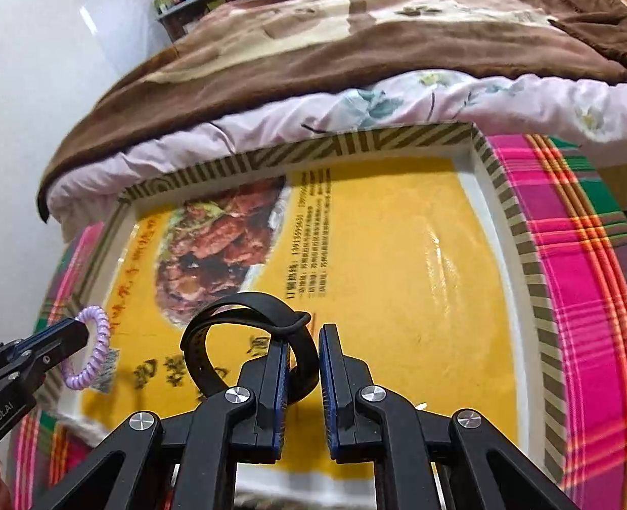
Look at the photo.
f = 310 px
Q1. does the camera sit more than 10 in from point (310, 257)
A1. No

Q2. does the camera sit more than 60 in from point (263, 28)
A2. No

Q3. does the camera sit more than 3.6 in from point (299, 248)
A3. Yes

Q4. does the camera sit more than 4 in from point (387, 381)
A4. Yes

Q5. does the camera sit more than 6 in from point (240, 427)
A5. No

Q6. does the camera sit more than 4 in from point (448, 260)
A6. Yes

